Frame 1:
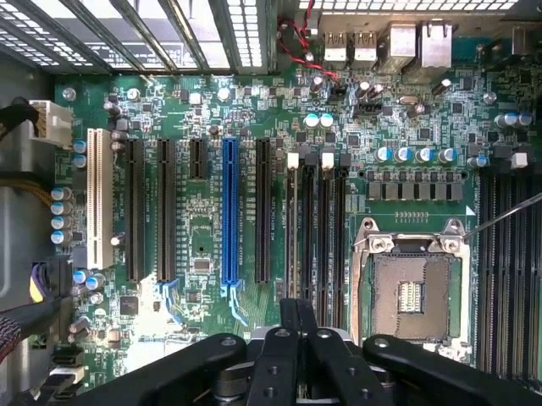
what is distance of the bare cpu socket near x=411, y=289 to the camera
21.3cm
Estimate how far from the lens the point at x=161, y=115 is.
21.5cm
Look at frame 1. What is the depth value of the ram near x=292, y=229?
21.4cm
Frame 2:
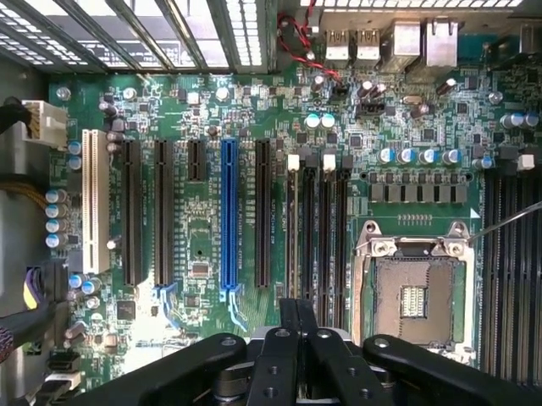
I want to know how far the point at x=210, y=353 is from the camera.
9.3cm
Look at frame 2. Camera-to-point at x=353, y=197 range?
20.9cm
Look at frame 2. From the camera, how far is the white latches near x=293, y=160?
19.0cm
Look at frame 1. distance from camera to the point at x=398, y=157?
20.8cm
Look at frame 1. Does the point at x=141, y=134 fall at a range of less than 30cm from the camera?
Yes
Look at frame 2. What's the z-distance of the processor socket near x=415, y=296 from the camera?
20.9cm
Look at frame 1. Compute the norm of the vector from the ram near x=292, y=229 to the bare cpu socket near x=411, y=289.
8.6cm
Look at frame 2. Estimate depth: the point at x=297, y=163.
19.0cm
